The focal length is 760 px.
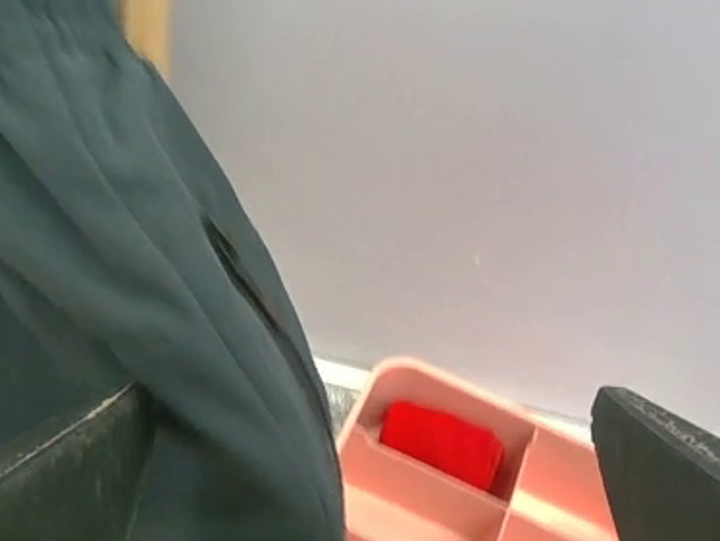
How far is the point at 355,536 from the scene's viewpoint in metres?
0.456

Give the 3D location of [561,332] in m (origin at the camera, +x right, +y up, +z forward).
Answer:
(0.151, -0.046, 0.561)

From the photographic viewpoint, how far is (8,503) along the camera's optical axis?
0.095 m

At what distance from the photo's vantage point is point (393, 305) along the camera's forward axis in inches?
22.41

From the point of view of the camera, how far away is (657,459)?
11.5 centimetres

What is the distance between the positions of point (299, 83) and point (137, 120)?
1.024ft

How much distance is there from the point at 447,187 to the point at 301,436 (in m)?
0.354

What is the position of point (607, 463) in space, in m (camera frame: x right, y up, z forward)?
(0.047, -0.037, 0.141)

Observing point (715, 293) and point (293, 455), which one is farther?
point (715, 293)

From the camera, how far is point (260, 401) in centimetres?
14.1

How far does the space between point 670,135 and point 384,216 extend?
0.184 metres

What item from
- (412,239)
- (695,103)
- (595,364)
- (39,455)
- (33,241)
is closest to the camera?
(39,455)

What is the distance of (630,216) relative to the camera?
472 millimetres

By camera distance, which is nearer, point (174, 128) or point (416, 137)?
point (174, 128)

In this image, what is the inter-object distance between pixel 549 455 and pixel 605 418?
0.387 metres

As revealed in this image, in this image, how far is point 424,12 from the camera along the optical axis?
1.310 ft

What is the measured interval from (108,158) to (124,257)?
1.8cm

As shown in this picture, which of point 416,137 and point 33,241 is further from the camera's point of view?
point 416,137

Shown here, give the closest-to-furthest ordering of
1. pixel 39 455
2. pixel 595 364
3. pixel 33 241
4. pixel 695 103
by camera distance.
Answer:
1. pixel 39 455
2. pixel 33 241
3. pixel 695 103
4. pixel 595 364

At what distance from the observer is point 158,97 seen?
152mm

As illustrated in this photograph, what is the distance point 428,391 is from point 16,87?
416 mm

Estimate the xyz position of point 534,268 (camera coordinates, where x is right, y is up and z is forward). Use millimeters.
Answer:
(120, 1, 518)

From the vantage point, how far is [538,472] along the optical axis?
51.5cm
